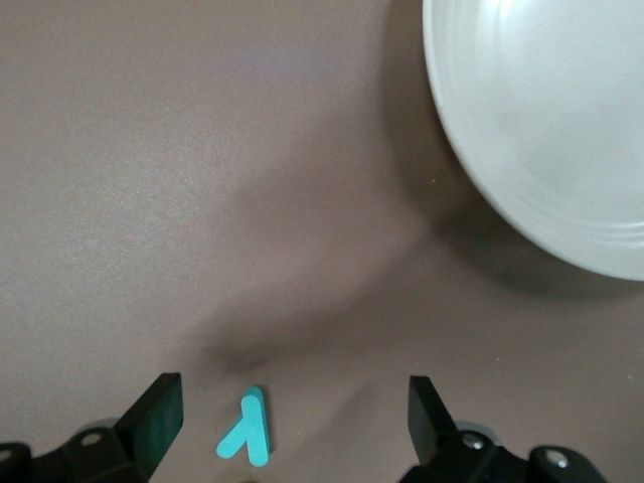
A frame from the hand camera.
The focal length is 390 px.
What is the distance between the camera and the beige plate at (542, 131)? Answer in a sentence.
As far as I can tell, the beige plate at (542, 131) is 16.4 cm from the camera.
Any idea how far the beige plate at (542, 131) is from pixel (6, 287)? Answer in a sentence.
The distance separating the beige plate at (542, 131) and pixel (6, 287) is roughly 23.8 cm.
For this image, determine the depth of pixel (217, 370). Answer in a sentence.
The distance from the camera to pixel (217, 370) comes out to 17.5 cm.
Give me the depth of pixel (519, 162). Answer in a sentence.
The camera is separated from pixel (519, 162) by 16.3 cm.
